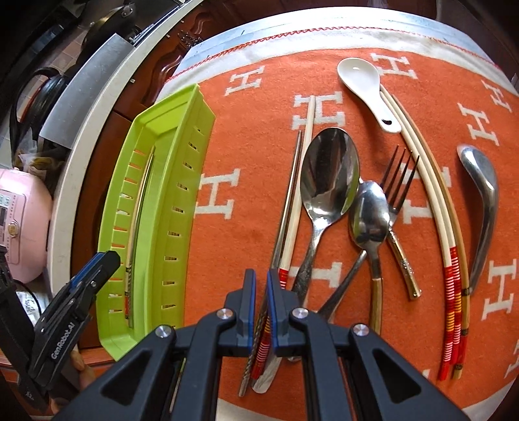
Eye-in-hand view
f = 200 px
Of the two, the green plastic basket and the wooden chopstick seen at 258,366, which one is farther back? green plastic basket
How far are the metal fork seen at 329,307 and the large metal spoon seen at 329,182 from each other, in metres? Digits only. 0.080
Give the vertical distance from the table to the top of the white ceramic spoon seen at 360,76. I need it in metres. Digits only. 0.030
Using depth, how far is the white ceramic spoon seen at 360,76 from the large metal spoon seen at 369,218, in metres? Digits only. 0.135
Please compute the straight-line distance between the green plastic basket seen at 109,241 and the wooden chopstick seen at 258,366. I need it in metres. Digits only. 0.203
